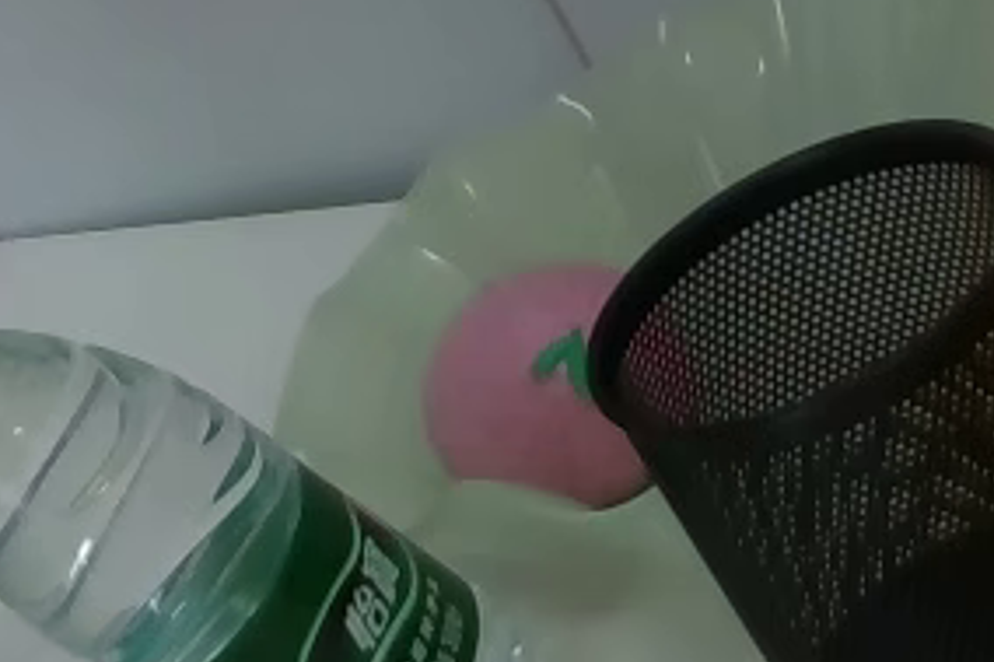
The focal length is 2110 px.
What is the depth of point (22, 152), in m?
0.916
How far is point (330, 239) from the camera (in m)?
0.773
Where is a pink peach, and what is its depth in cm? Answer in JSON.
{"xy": [519, 376], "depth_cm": 50.9}
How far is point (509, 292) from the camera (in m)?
0.523
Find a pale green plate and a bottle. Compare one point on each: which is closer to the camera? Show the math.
Pale green plate: at (806, 61), depth: about 56.9 cm
Bottle: at (246, 604), depth: about 41.9 cm
Comparison: 41.9 < 56.9
Answer: bottle
